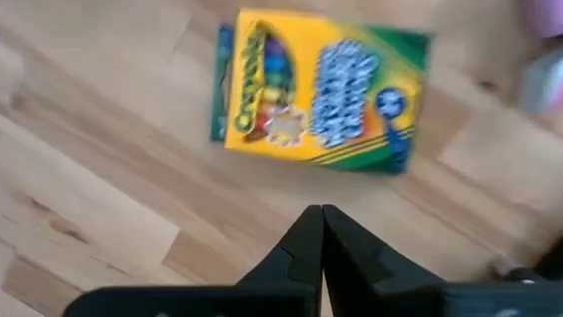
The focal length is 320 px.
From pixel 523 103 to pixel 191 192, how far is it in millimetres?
206

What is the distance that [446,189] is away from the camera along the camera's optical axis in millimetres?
187

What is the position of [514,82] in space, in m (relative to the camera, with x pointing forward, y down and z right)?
(0.171, -0.042, 0.129)

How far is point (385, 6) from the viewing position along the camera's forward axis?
0.575 ft

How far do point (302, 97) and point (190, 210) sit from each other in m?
0.11

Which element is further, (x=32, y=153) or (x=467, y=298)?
(x=32, y=153)

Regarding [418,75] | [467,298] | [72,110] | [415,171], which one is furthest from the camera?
[72,110]

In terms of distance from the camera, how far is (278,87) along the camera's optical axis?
0.545 feet

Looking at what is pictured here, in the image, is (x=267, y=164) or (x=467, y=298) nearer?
(x=467, y=298)

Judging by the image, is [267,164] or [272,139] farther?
[267,164]

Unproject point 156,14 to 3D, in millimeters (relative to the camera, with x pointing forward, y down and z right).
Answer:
(198, -87, -76)

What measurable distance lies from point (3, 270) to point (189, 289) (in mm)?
308

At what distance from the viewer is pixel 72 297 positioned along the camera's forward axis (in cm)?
24.8

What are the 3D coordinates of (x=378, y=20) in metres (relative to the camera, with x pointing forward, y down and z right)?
(0.177, -0.077, 0.054)

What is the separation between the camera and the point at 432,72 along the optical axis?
0.18 metres

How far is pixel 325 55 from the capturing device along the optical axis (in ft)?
0.53

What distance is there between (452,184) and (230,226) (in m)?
0.14

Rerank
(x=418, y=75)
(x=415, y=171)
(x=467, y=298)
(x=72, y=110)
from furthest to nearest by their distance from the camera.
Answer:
(x=72, y=110), (x=415, y=171), (x=418, y=75), (x=467, y=298)

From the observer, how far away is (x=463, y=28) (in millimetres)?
171

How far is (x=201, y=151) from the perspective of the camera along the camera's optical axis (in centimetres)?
20.9

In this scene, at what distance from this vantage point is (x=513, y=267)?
0.19 m

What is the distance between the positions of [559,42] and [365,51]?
0.11 metres

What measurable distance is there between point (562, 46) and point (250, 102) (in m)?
0.17
